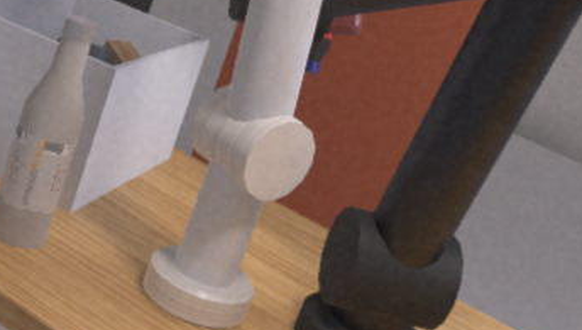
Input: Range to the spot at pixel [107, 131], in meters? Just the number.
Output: 1.21
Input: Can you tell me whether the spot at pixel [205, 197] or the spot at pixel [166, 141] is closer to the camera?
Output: spot at pixel [205, 197]
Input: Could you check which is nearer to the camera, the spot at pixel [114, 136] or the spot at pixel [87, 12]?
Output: spot at pixel [114, 136]
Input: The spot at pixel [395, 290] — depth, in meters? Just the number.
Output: 1.07
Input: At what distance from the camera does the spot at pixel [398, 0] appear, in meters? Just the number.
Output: 1.12
